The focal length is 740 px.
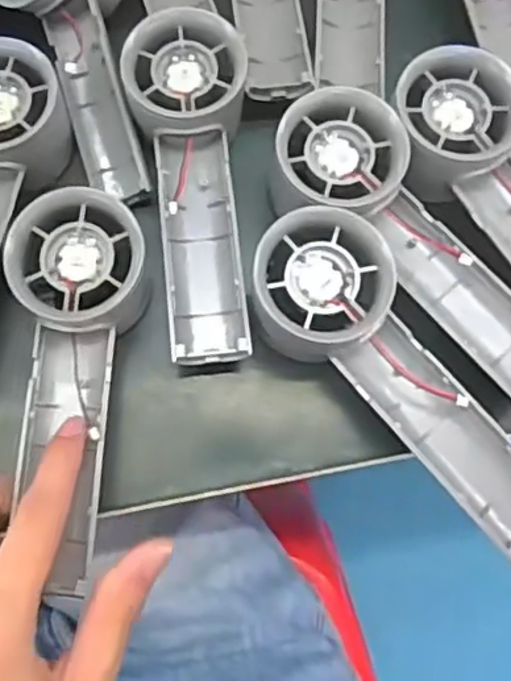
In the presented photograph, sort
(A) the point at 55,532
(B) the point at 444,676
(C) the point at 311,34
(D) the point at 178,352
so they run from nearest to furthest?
(A) the point at 55,532 → (D) the point at 178,352 → (C) the point at 311,34 → (B) the point at 444,676

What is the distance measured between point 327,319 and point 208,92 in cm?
11.7

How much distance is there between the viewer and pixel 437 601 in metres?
1.16

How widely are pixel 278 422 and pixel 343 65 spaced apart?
0.18 metres

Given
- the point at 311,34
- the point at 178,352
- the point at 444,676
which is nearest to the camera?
the point at 178,352

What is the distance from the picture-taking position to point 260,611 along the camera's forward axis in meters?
0.46

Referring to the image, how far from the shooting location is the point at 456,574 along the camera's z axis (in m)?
1.16

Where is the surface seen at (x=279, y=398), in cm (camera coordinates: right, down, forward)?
(1.0, 2.4, 35.1)

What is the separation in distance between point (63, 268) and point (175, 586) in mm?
230

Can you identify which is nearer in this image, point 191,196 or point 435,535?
point 191,196

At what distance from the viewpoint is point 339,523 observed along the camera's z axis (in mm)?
1155

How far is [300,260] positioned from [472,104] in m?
0.11

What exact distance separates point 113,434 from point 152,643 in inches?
6.39

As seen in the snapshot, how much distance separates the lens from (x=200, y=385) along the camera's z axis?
1.156 ft

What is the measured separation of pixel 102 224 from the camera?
30.9 cm

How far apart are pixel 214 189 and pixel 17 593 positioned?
0.19m

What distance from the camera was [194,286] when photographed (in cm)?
33.4

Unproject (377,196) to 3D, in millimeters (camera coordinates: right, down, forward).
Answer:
(53, -64, 321)

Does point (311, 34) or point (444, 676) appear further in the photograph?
point (444, 676)

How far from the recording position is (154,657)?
0.45 m

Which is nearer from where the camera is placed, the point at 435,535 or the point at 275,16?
the point at 275,16

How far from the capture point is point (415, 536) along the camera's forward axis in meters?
1.16

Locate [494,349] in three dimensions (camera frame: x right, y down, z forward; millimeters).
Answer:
(104, 1, 341)
